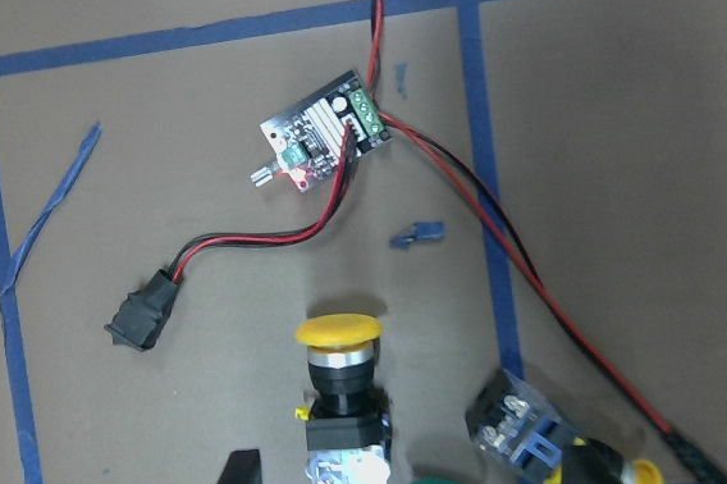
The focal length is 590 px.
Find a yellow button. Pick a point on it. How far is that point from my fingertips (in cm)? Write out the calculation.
Where the fingertips would meet: at (407, 470), depth ~ 16.0 cm
Yellow button: at (330, 330), depth ~ 25.0 cm
Ahead = object depth - fingertip depth = 25.0 - 16.0 = 9.0 cm
Right of the fingertips ~ -2.5 cm
Down from the fingertips ~ -2.6 cm
Total distance = sqrt(ahead**2 + right**2 + down**2) = sqrt(9.0**2 + (-2.5)**2 + (-2.6)**2) = 9.7 cm
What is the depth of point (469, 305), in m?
0.28
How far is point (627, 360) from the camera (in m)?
0.27
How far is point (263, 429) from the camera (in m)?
0.29
